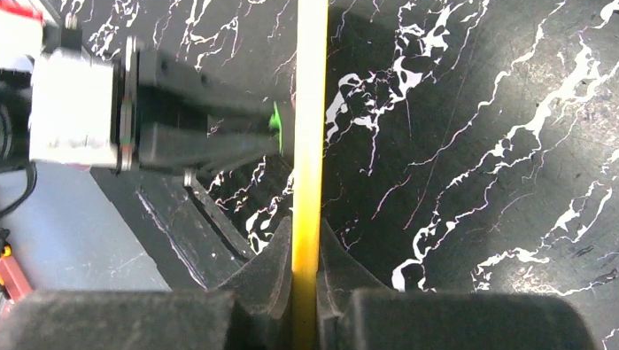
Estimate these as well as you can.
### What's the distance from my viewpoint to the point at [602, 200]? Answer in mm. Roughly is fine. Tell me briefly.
I'd say 256 millimetres.

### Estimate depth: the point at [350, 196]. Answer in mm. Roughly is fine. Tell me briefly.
353 millimetres or so.

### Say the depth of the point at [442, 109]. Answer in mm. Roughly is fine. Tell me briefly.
The depth is 302 millimetres.

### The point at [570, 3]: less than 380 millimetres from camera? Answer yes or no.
yes

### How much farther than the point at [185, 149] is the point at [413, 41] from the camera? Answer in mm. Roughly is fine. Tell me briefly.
Depth difference is 62 millimetres.

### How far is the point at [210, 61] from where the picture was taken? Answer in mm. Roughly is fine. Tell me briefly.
About 422 millimetres from the camera.

